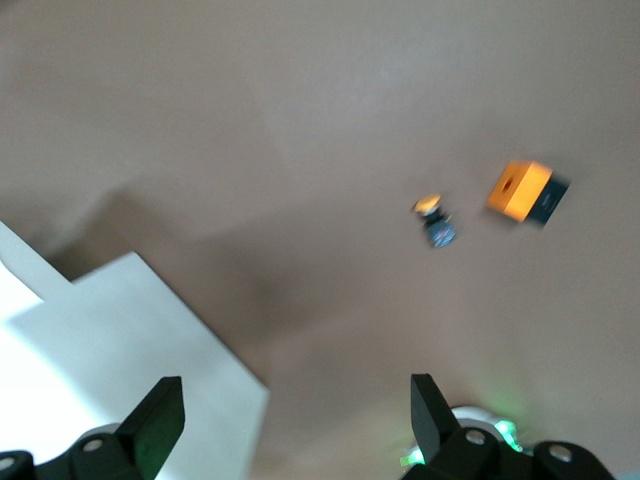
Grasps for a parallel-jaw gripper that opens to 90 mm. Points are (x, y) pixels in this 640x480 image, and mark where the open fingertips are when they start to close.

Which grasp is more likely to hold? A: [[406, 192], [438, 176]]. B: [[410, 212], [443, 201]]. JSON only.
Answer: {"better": "B", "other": "misses"}

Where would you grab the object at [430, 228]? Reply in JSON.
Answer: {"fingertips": [[418, 227], [450, 211]]}

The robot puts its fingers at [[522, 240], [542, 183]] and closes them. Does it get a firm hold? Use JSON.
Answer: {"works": false, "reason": "finger_hits_object"}

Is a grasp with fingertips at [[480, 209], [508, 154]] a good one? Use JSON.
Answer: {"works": false, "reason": "misses"}

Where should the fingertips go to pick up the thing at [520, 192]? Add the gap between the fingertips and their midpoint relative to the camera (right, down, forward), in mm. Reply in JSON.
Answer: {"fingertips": [[510, 220], [545, 167]], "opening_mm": 89, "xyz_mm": [305, -70, 571]}

